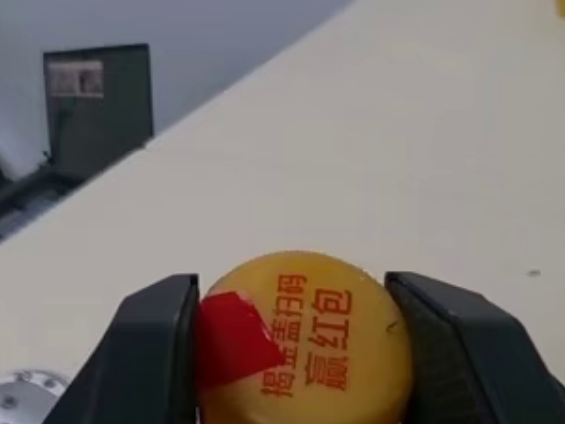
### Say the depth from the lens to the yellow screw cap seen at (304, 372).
8.4cm.

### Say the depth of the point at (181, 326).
8.0cm.

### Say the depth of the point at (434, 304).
8.8cm.

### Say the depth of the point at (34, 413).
22.0cm.

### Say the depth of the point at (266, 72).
83.1cm.

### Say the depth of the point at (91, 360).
7.3cm.

